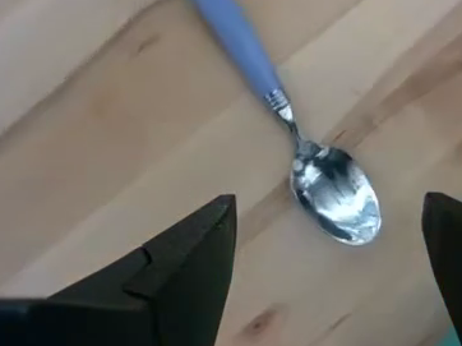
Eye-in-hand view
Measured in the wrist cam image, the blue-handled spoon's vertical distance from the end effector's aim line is 1.4 cm up.
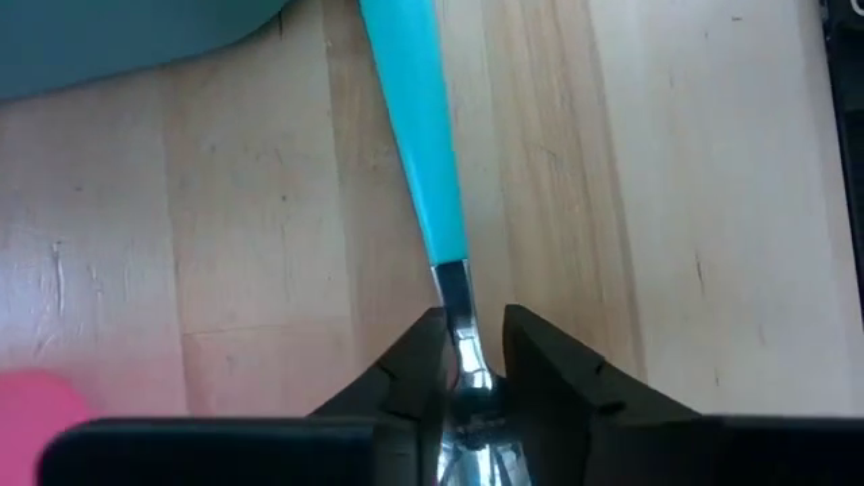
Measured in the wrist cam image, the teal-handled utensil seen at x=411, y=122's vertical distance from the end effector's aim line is 4.8 cm up.
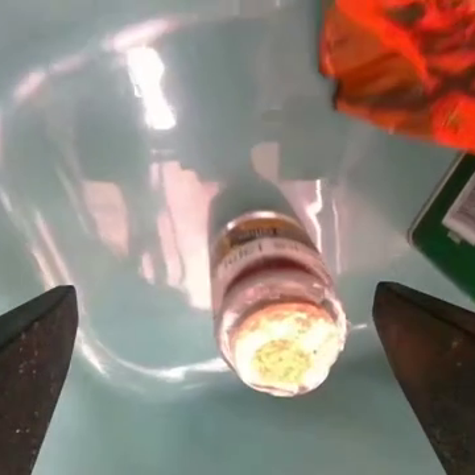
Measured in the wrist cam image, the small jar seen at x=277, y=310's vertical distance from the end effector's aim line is 0.4 cm down.
